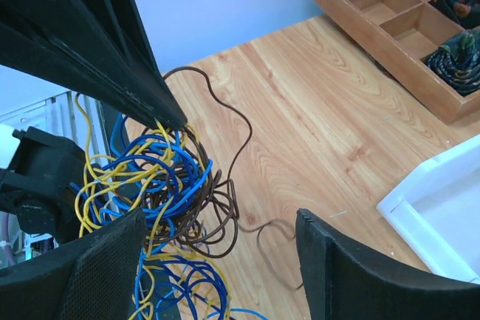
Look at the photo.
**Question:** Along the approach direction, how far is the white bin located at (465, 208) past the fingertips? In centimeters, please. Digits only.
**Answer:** 12.3

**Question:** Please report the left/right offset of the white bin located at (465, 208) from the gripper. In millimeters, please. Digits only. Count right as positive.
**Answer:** +271

